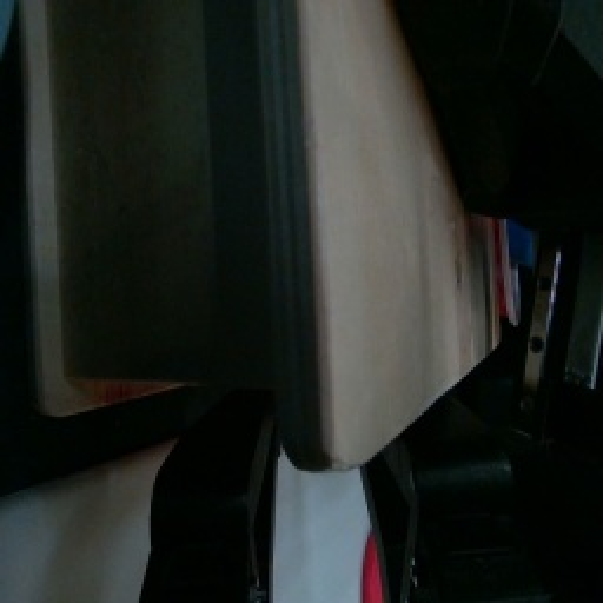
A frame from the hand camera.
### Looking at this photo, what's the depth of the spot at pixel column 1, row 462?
Its depth is about 102 millimeters.

